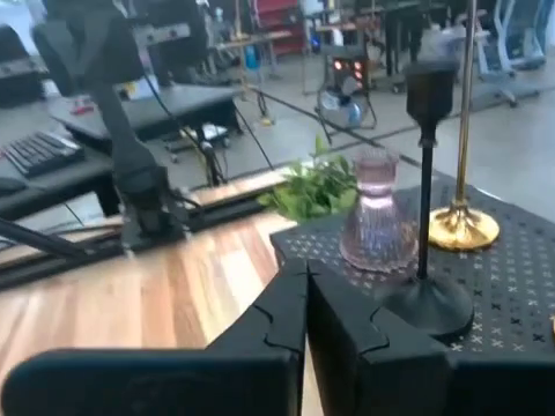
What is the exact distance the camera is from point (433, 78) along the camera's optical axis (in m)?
0.189

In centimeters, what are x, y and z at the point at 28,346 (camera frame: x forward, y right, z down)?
(49.0, -33.2, 18.4)

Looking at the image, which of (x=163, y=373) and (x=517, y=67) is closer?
(x=163, y=373)

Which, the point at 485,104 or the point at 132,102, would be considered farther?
the point at 485,104

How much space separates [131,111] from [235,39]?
4056 mm

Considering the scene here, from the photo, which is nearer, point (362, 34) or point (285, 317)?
point (285, 317)

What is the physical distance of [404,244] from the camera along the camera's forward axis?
1.040ft

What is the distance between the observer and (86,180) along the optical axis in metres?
0.906

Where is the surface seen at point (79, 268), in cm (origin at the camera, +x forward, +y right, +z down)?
(64.4, -34.5, 10.5)

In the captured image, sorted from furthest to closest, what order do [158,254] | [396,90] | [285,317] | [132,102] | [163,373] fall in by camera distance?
[396,90]
[132,102]
[158,254]
[285,317]
[163,373]

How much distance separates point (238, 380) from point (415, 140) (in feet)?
11.096

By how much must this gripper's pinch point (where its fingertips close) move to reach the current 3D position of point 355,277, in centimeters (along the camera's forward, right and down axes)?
(19.8, 5.5, 3.8)

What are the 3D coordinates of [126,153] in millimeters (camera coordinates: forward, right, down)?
(603, -244, -89)

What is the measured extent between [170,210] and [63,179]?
387 millimetres

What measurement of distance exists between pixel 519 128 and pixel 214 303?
3317 millimetres

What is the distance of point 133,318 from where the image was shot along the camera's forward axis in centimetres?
50.9

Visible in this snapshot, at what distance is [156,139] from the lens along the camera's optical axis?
101.2 cm

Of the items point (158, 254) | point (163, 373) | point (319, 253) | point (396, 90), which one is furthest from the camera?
point (396, 90)

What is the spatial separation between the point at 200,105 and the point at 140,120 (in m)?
0.171

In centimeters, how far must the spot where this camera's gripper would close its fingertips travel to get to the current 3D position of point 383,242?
21.8

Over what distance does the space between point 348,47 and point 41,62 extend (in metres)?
4.834

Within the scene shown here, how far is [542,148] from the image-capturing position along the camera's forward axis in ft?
8.716

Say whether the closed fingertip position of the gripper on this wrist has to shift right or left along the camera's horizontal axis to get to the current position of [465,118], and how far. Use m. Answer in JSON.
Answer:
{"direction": "right", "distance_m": 0.142}

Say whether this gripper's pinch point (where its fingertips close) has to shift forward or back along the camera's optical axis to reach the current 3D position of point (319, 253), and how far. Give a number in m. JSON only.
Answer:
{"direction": "forward", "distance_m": 0.235}

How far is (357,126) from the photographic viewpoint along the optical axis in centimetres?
364.2

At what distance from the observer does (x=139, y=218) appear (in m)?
0.669

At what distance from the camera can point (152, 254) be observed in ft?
2.128
